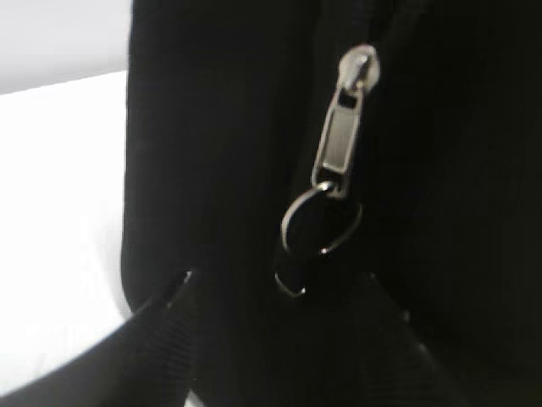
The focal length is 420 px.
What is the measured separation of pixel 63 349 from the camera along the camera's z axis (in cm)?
16.4

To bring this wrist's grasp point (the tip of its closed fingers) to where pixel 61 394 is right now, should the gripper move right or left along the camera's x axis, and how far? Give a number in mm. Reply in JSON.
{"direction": "left", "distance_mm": 34}

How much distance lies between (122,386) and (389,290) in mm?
66

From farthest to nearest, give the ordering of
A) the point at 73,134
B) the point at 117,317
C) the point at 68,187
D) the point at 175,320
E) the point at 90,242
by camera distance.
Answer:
1. the point at 73,134
2. the point at 68,187
3. the point at 90,242
4. the point at 117,317
5. the point at 175,320

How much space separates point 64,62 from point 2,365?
0.879 ft

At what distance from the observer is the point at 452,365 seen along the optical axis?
7.3 cm

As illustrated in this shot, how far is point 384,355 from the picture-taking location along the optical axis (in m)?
0.095

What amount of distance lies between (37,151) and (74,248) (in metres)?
0.094

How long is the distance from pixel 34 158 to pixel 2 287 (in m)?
0.100

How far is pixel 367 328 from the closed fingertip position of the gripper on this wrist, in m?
0.027

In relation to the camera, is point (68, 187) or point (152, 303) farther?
point (68, 187)

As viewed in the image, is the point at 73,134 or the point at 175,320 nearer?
the point at 175,320

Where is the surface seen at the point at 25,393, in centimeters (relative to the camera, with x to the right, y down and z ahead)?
(-3.7, 3.1, 6.4)

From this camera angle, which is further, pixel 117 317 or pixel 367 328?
pixel 117 317

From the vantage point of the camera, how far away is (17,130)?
28.0 cm

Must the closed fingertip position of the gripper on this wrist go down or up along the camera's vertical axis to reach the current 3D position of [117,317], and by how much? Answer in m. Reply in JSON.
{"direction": "down", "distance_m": 0.022}

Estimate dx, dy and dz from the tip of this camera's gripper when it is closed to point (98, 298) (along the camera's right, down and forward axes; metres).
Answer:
(-0.078, 0.016, 0.063)

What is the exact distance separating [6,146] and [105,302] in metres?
0.147

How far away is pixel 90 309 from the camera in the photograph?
0.587ft

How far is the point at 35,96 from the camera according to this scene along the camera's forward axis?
12.50 inches

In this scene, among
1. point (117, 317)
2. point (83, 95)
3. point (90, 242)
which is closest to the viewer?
point (117, 317)

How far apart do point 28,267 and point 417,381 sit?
18.1 centimetres

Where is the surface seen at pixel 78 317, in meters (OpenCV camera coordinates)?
(-0.081, 0.053, 0.176)

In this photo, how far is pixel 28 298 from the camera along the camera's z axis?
0.181 meters

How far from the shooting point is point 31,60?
1.095 ft

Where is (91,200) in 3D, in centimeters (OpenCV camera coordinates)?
(-9.9, 0.6, 23.3)

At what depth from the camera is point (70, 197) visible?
234 mm
